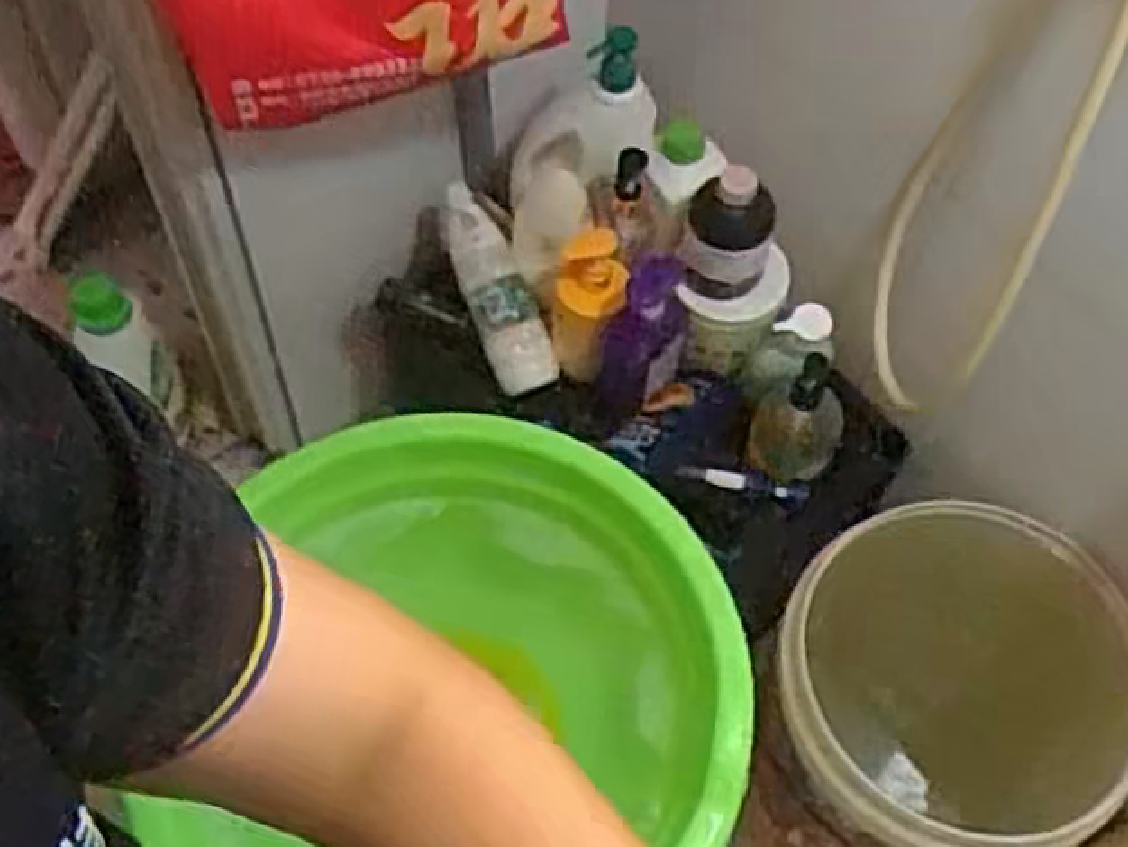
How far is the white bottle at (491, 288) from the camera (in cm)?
124.4
